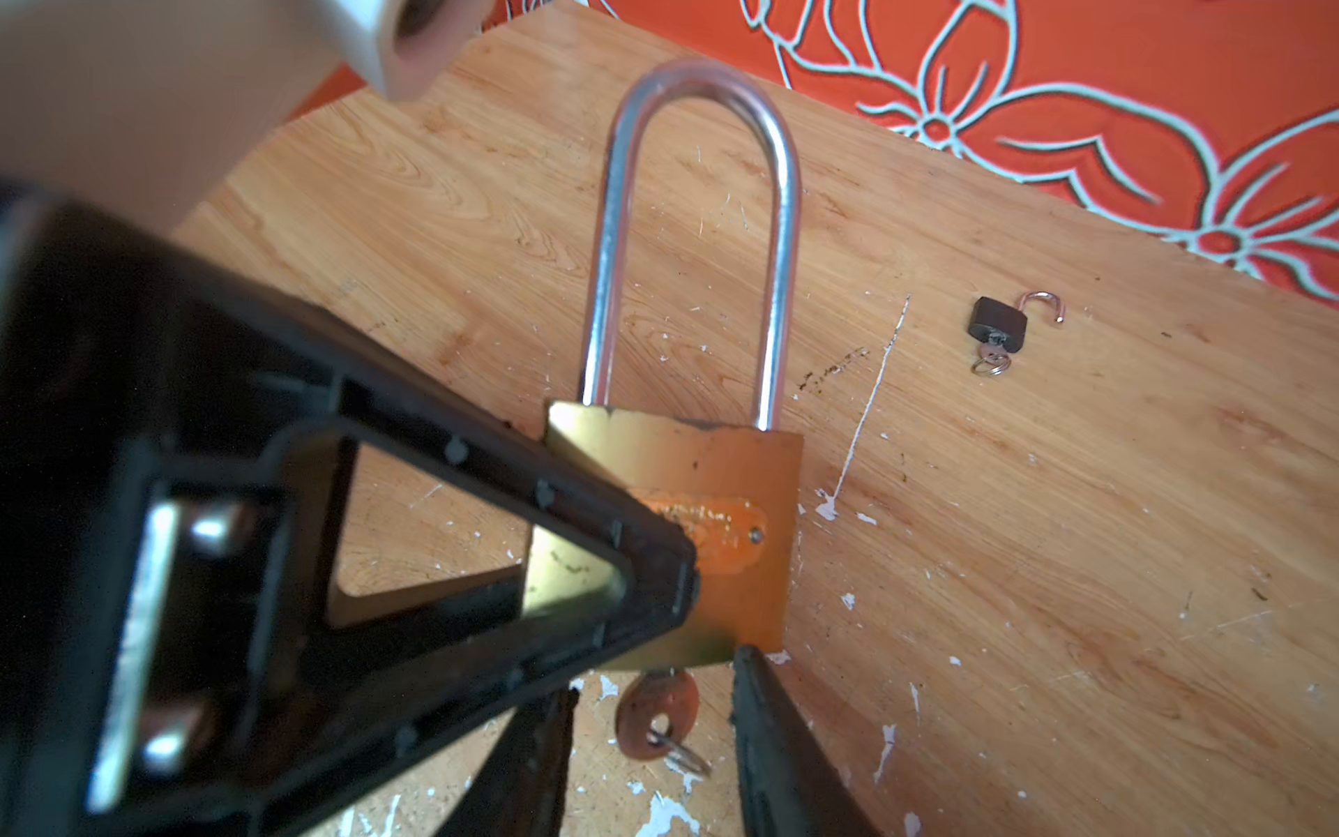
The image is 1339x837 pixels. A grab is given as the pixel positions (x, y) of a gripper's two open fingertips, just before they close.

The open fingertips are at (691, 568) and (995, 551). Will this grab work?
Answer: No

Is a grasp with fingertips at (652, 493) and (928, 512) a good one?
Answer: No

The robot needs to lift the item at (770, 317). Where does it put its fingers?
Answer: [[552, 273], [845, 287]]

